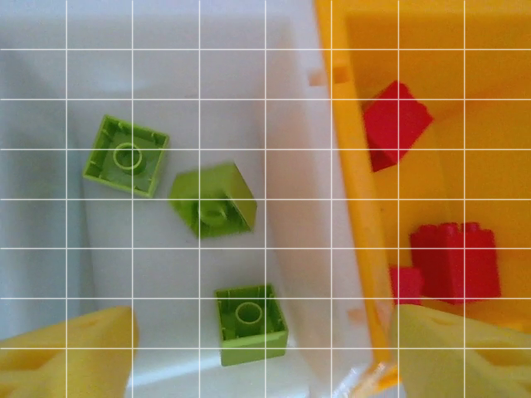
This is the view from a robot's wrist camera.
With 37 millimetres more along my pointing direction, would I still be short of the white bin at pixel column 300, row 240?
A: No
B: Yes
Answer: B: Yes
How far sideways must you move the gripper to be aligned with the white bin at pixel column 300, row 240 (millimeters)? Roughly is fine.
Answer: Right 17 millimetres
